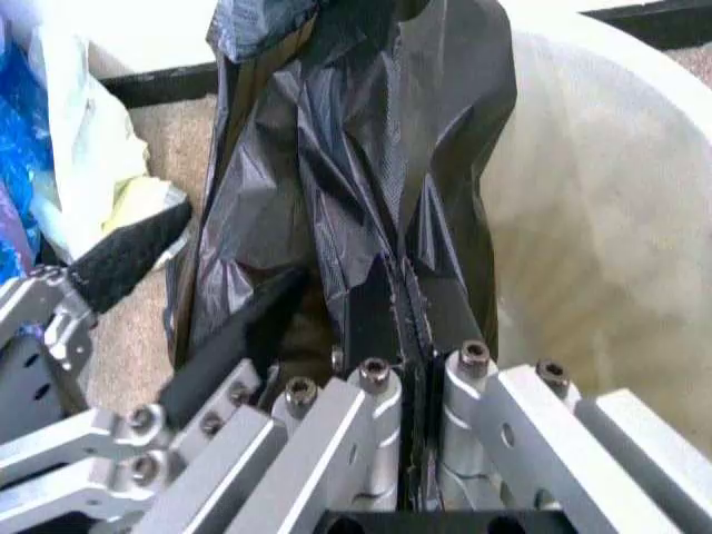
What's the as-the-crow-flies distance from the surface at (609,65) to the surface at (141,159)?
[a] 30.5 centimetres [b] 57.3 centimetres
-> b
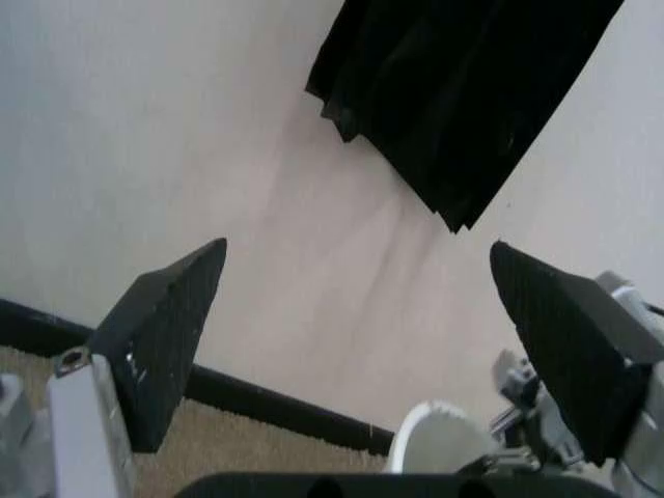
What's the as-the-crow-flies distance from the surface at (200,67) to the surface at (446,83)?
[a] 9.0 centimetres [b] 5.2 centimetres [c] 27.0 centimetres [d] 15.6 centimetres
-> c
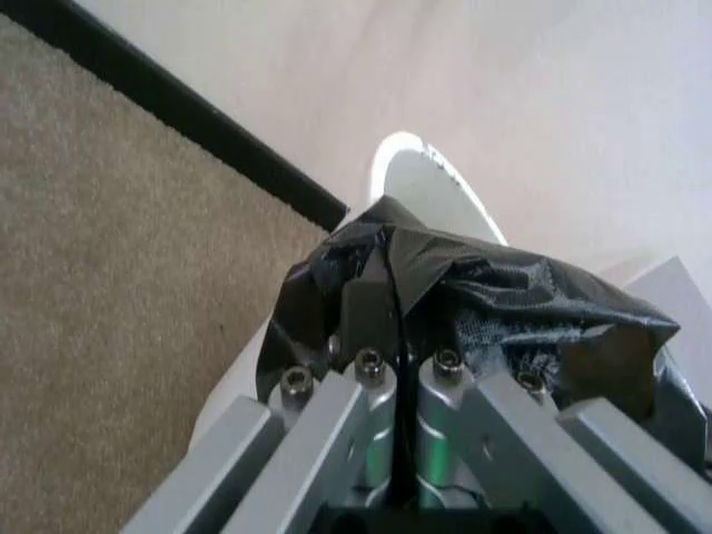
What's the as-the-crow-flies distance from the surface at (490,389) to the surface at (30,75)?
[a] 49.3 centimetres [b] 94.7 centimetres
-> a
